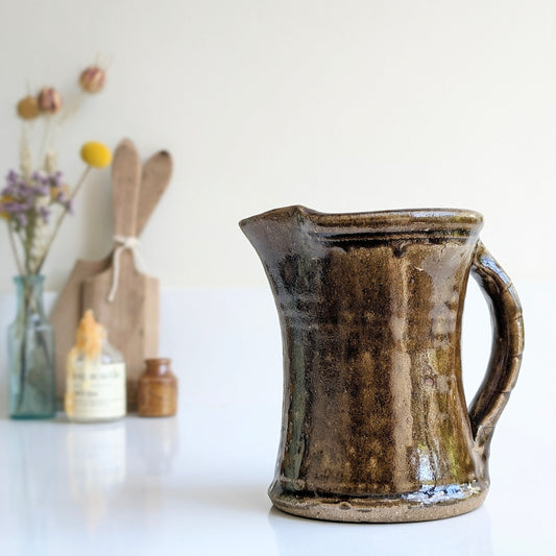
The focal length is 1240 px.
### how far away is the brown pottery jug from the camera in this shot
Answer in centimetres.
69.6 cm

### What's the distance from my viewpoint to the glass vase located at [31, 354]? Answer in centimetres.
116.8 cm

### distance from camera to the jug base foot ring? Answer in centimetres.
69.3 cm

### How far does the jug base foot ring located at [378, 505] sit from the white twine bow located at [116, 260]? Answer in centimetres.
56.9 cm

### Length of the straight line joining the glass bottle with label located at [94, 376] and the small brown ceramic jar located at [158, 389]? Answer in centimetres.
6.4 cm

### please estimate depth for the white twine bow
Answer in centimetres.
120.1 cm

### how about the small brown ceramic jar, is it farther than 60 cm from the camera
yes

